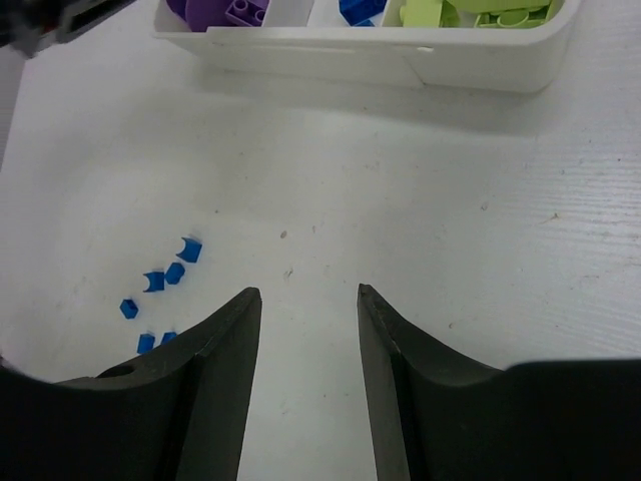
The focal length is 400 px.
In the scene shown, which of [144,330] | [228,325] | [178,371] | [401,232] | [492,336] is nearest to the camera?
[178,371]

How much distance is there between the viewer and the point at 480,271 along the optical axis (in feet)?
0.662

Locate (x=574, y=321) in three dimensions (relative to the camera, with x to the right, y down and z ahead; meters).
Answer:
(0.114, 0.035, 0.178)

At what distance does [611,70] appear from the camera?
0.598 feet

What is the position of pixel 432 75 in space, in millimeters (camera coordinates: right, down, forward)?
(58, -89, 209)

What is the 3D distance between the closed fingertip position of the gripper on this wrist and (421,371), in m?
0.083

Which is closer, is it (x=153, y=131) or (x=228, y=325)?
(x=228, y=325)

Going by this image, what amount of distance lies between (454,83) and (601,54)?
0.067 metres

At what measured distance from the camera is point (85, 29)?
0.546ft

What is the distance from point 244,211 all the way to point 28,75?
48.5 cm

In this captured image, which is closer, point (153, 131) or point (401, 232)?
point (401, 232)

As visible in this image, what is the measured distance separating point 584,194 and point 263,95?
222 mm

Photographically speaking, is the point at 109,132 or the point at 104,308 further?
the point at 109,132

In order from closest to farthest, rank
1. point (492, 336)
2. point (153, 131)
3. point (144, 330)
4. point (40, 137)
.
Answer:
1. point (492, 336)
2. point (144, 330)
3. point (153, 131)
4. point (40, 137)

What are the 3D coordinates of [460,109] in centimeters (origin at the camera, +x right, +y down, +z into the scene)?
(7.6, -7.4, 21.8)

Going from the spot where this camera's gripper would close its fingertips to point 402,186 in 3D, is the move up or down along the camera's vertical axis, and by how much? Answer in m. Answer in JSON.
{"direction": "up", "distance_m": 0.052}

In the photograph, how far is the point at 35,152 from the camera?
0.503 m

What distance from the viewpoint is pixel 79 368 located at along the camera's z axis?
1.261ft

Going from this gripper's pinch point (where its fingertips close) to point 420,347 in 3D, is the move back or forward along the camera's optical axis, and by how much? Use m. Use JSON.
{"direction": "back", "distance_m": 0.063}

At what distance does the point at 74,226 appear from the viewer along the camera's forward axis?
425 millimetres

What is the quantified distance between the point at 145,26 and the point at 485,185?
38.2cm

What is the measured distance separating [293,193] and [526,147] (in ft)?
0.471

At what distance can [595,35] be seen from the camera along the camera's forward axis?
0.188m

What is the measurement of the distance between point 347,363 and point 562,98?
180 millimetres

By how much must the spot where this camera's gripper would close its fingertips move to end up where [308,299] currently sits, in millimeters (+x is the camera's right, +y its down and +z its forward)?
(-3, 17, 105)

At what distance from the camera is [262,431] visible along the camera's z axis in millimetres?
260

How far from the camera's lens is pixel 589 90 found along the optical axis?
0.186 m
